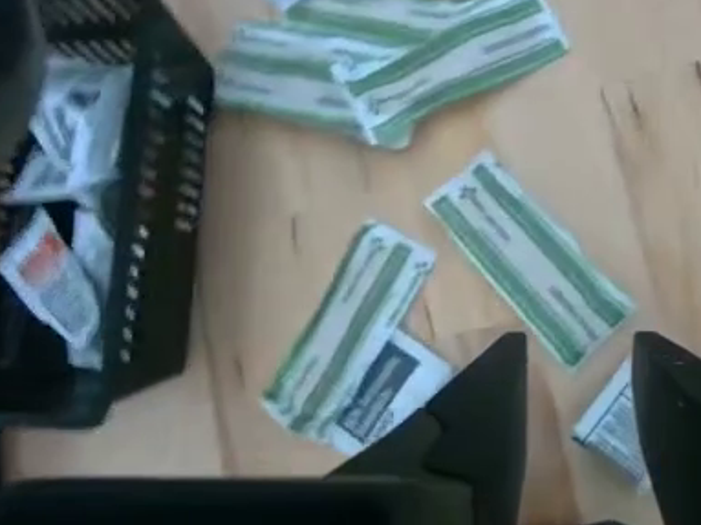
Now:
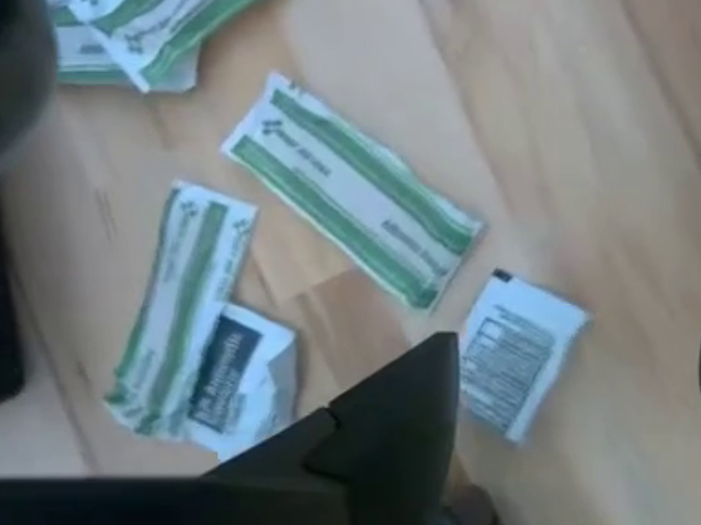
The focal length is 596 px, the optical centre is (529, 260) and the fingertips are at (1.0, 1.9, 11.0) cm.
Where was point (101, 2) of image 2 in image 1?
[356, 69]
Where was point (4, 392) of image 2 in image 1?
[164, 373]
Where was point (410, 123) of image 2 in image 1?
[586, 213]
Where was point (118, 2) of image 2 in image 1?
[369, 71]
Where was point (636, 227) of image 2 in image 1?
out of view
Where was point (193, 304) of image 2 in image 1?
[366, 325]
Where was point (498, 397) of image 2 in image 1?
[634, 450]
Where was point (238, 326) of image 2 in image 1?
[399, 351]
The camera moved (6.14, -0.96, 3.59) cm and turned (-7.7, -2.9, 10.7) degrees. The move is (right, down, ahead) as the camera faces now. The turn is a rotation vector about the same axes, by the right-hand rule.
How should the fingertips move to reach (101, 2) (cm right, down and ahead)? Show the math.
In image 1: (356, 69)
Lens distortion: small
With the camera's turn undone = (356, 69) rotated by (7.7, 2.9, -10.7) degrees = (339, 15)
Shift in x = 339 - 101 = 238 px
Pixels from centre = 339 - 529 = -190 px
Depth = (focal length * move right - pixels from centre * move ahead) / shift = (596 * 6.14 - (-190) * 3.59) / 238 = (3659.44 - (-682.1)) / 238 = 4341.54 / 238 = 18.2 cm
Right of the camera ≈ -13.3 cm
Down from the camera ≈ -8.0 cm
Offset = (right, down, depth) - fingertips = (-13.3, -8.0, 18.2) - (1.0, 1.9, 11.0) = (-14.3, -9.9, 7.2) cm
If I closed now, would that point be between the fingertips? no
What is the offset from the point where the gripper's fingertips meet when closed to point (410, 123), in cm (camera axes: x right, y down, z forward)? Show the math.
In image 1: (586, 213)
Lens distortion: small
With the camera's turn undone = (586, 213) rotated by (7.7, 2.9, -10.7) degrees = (600, 118)
Shift in x = 600 - 410 = 190 px
Pixels from centre = 600 - 529 = 71 px
Depth = (focal length * move right - pixels from centre * move ahead) / shift = (596 * 6.14 - 71 * 3.59) / 190 = (3659.44 - 254.89) / 190 = 3404.55 / 190 = 17.9 cm
Right of the camera = (x - centre x) * depth / focal length = (410 - 529) * 17.9 / 596 = -3.6 cm
Down from the camera = (y - centre y) * depth / focal length = (123 - 260) * 17.9 / 596 = -4.1 cm
Offset = (right, down, depth) - fingertips = (-3.6, -4.1, 17.9) - (1.0, 1.9, 11.0) = (-4.6, -6.0, 6.9) cm
If I closed now, would that point be between the fingertips? no
